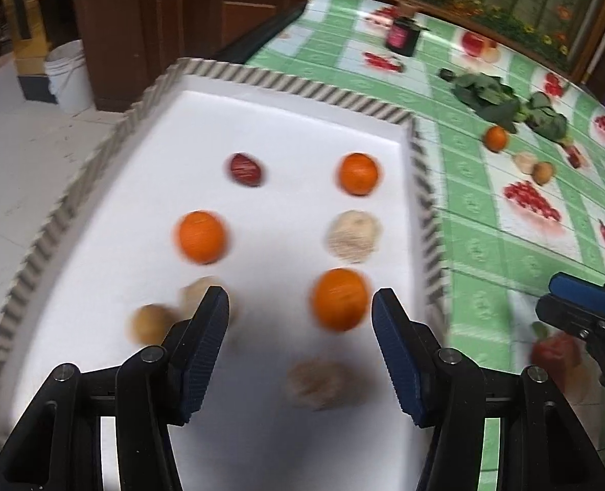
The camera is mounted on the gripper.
What distance separates the spot at pixel (x=249, y=141) from the spot at pixel (x=428, y=34), in mm? Answer in JSON.
=> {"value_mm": 499}
What distance separates the spot at pixel (x=438, y=319) from the spot at pixel (x=253, y=273), in mm? Answer in JSON.
=> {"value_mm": 111}
What distance separates the spot at pixel (x=227, y=482) from the spot at pixel (x=349, y=46), in mm? Answer in JSON.
=> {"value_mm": 545}
Let me know the depth of the spot at pixel (x=438, y=319). I need it in mm. Answer in JSON.
=> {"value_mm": 161}
How far away does the spot at pixel (x=227, y=482) sit from the point where this was shot, in mm? Answer in JSON.
=> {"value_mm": 120}
